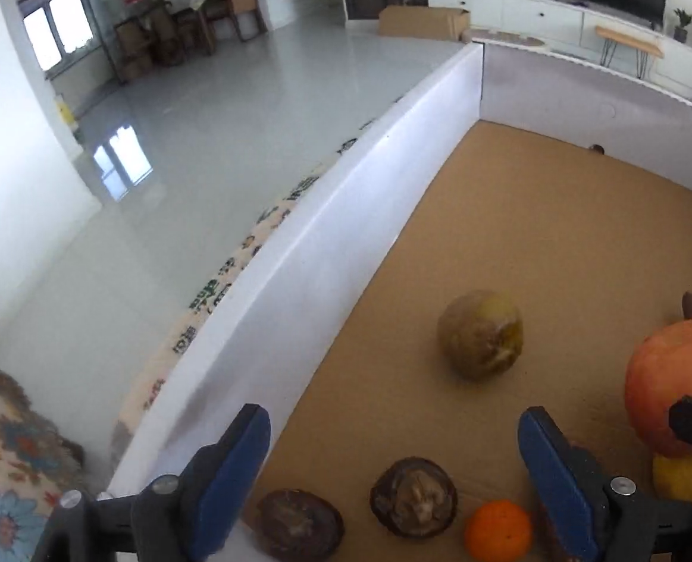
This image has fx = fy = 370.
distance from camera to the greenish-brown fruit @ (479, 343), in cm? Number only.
17.2
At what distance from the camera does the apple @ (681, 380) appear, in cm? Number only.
9.6
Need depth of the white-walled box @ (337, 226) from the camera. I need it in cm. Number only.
18.2
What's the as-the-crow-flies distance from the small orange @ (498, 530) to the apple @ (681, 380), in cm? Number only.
10.3
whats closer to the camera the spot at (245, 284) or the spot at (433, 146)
spot at (245, 284)
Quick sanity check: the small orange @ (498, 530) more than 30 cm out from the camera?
no
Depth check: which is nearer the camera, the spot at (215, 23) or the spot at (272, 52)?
spot at (272, 52)
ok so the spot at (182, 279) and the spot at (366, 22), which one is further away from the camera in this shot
spot at (366, 22)
